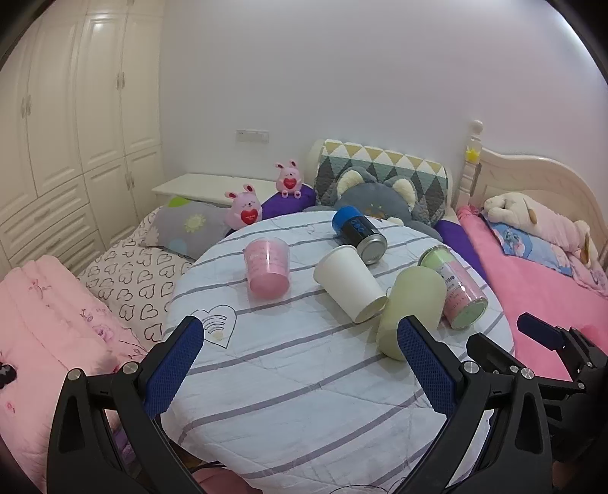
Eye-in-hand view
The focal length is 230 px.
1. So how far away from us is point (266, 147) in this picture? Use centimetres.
approx. 135.9 centimetres
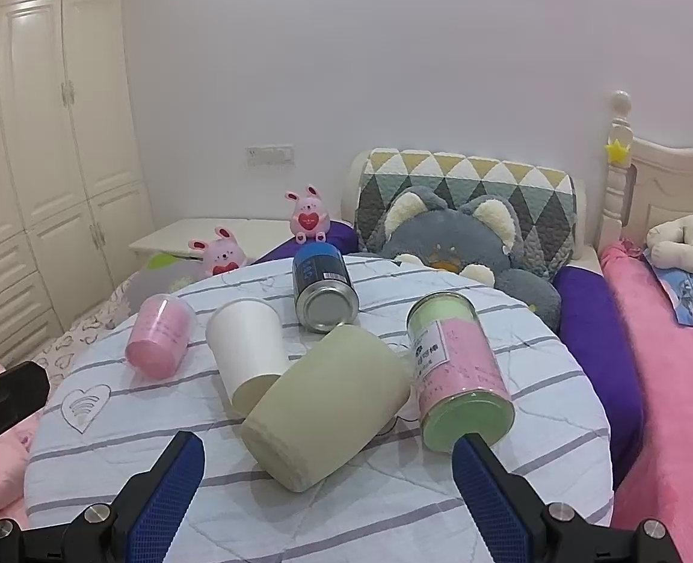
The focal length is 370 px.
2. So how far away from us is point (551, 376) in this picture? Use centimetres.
approx. 30.2 centimetres
